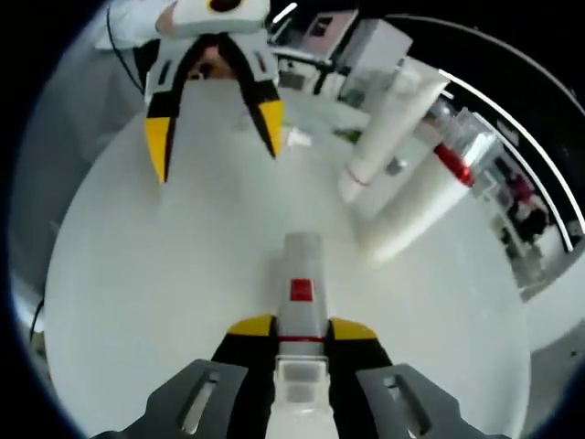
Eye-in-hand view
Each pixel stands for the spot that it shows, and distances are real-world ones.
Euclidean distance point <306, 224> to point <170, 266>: 129 mm
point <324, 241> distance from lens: 184 mm
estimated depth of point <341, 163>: 290 mm
